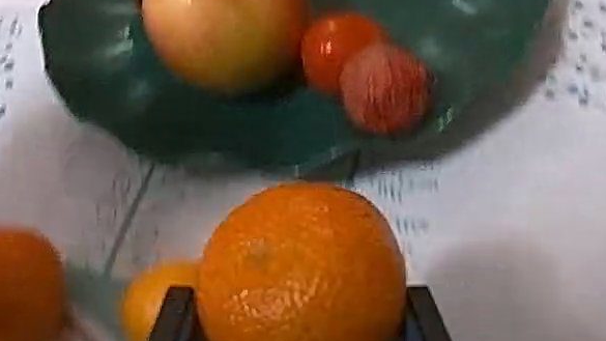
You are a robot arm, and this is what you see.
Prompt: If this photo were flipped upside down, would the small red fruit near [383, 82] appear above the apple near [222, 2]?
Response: yes

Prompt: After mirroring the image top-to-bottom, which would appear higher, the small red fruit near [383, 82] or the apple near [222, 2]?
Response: the small red fruit

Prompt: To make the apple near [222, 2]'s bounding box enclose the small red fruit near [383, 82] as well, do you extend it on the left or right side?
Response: right

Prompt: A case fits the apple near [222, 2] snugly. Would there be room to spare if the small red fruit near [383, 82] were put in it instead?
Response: yes

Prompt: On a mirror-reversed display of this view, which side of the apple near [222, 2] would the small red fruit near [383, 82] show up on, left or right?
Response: left

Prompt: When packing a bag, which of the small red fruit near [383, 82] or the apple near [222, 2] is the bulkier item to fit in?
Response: the apple

